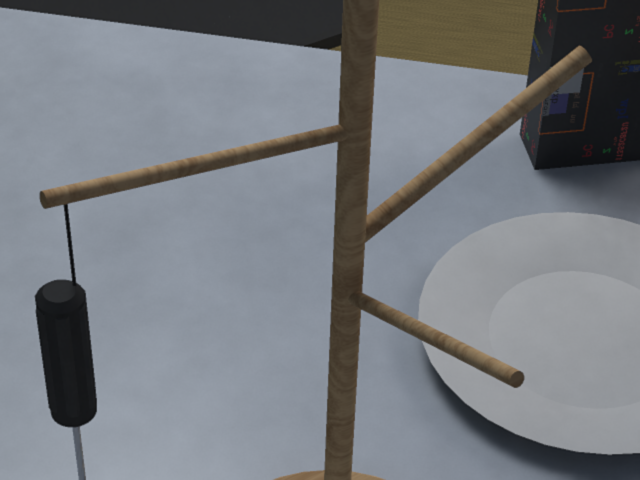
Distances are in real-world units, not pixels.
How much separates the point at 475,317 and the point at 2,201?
1.068ft

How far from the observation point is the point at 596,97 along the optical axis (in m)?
1.050

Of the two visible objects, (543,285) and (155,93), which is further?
(155,93)

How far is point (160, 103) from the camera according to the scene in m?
1.132

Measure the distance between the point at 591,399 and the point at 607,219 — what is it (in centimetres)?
15.0

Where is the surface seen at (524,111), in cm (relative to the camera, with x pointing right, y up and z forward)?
(8.5, 5.4, 65.8)

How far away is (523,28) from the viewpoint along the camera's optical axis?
2790 millimetres

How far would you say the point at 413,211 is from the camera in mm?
1051

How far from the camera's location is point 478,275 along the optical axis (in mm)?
991

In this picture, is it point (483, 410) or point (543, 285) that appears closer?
point (483, 410)

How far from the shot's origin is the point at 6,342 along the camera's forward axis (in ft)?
3.126

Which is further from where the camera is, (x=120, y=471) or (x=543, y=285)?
(x=543, y=285)

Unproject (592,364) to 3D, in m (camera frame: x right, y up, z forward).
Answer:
(0.163, -0.075, 0.945)

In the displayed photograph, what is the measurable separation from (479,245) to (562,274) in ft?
0.183

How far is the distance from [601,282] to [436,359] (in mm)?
136

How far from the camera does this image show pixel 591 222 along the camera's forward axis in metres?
1.025

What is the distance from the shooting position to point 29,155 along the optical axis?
3.559 feet

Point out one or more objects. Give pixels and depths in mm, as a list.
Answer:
- screwdriver (67,358): 589 mm
